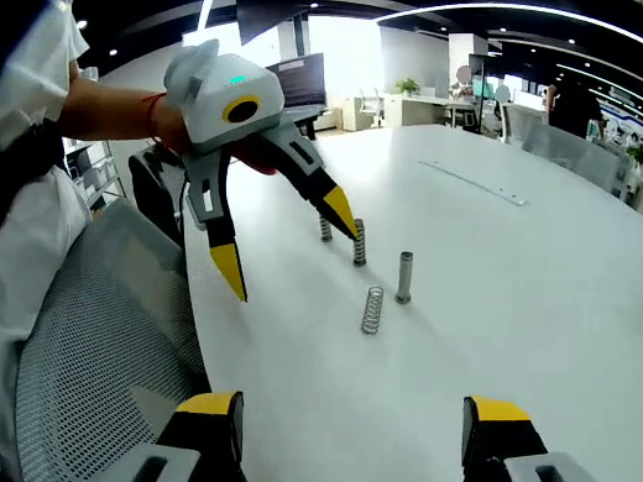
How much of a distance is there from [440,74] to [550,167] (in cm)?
552.0

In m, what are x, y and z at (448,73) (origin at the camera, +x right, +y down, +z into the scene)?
(2.697, -3.937, 4.560)

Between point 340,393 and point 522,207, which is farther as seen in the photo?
point 522,207

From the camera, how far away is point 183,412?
0.231 ft

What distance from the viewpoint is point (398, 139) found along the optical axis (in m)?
0.857

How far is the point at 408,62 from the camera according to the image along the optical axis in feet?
13.984

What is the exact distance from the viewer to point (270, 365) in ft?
0.695

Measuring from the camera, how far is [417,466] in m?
0.121

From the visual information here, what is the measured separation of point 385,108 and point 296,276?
13.930ft

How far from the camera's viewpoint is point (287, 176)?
22.8 cm

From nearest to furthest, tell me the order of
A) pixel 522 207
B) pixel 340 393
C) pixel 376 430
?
pixel 376 430, pixel 340 393, pixel 522 207

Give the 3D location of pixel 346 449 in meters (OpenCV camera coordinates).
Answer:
(0.015, 0.147, 0.142)

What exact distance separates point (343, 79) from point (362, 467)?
16.716 feet

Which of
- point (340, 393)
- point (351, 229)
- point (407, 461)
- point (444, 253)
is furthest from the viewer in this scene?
point (444, 253)

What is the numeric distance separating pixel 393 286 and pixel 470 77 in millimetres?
4423

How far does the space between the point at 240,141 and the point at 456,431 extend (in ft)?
0.964

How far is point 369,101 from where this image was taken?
4053 mm

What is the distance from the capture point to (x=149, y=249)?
34.6 cm

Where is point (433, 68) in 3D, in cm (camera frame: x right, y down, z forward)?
(226.9, -387.0, 443.6)

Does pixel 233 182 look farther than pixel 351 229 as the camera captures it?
Yes

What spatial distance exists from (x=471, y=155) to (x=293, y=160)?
0.704 m

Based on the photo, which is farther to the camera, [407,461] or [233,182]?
[233,182]

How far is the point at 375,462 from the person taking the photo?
13.0 centimetres
